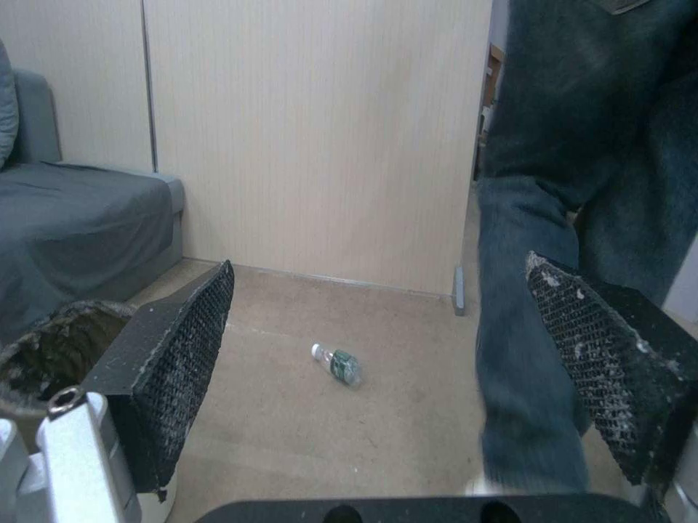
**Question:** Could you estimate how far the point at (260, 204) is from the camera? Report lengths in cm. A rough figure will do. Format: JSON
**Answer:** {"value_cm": 144}

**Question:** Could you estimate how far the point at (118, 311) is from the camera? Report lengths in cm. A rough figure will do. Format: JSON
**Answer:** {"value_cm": 63}

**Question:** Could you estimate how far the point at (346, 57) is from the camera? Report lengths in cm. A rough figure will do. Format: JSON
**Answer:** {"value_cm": 127}

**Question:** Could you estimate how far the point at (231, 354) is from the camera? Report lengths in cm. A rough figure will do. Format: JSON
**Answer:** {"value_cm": 101}

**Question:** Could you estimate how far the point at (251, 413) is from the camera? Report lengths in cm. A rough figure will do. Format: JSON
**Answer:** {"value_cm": 83}

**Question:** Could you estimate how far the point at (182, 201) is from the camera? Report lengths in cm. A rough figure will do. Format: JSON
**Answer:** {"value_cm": 145}

